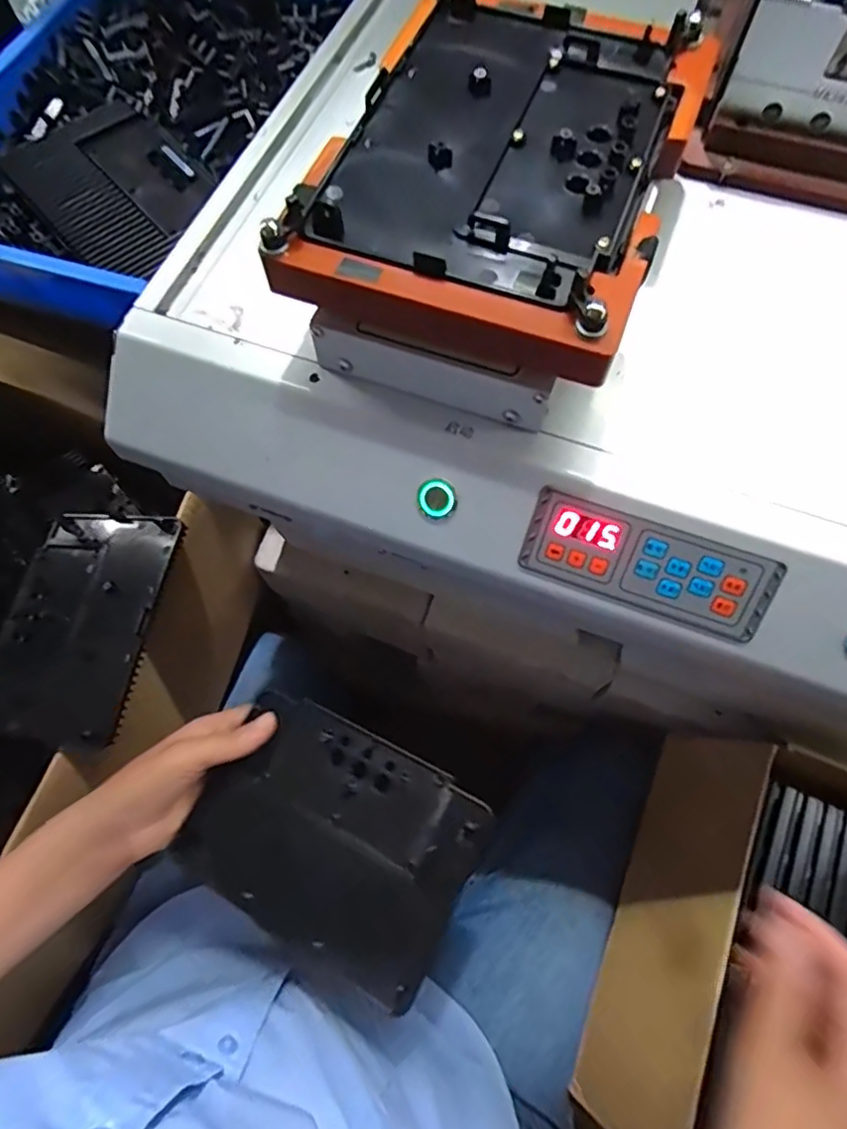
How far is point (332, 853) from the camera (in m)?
0.388
